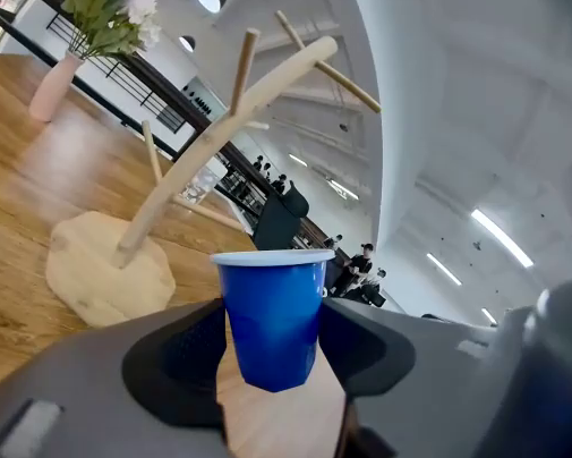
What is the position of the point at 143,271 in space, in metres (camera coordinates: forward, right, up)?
(0.167, -0.172, -0.055)

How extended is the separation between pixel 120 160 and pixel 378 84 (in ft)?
5.36

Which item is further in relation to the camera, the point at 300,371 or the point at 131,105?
the point at 131,105

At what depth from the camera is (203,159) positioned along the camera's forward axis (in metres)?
0.12

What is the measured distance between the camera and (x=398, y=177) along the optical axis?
2.42 metres

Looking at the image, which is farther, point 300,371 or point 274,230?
point 274,230

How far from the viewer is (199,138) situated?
118 mm

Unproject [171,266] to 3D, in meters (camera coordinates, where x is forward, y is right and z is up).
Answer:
(0.231, -0.176, -0.062)

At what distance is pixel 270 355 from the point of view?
0.07 meters

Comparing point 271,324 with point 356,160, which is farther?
point 356,160

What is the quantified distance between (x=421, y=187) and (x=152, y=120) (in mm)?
7332

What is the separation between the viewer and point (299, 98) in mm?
3912

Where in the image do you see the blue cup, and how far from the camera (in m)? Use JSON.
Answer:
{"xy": [271, 313], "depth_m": 0.071}

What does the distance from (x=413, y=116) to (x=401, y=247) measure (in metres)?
4.78

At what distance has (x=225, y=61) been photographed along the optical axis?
3.82 metres

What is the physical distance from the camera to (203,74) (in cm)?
377.6

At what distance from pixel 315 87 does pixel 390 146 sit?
121.19 inches

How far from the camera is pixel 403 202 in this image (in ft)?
11.73
